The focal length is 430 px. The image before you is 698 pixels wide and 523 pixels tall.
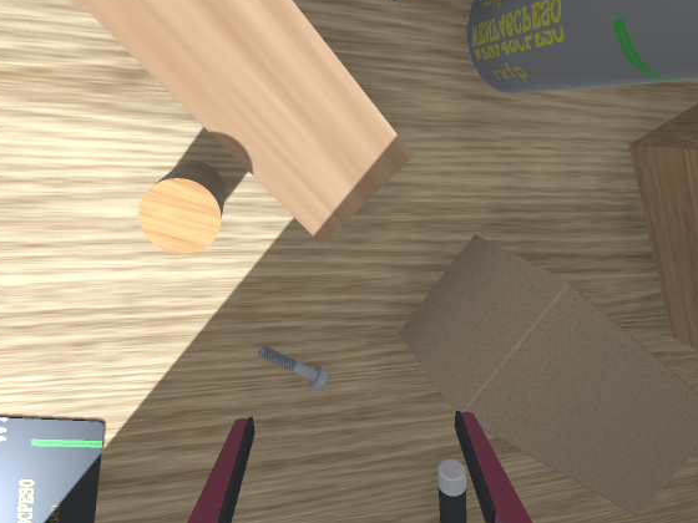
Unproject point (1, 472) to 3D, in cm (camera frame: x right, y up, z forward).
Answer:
(-16.4, -10.0, 20.3)

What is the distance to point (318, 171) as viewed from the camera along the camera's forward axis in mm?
151

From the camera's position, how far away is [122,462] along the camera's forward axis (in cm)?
21.7

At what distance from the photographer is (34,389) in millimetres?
195

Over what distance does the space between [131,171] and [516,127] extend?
0.581ft

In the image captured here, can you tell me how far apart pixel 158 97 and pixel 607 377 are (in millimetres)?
216

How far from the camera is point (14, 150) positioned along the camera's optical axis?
16.5 centimetres

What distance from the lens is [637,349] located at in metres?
0.178

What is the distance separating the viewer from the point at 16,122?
0.162m

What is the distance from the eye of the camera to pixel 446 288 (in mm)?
217

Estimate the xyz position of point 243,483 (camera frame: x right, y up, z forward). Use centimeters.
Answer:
(-5.8, -12.4, 23.9)

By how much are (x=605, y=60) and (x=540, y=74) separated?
0.032 m

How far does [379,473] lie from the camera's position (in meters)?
0.260
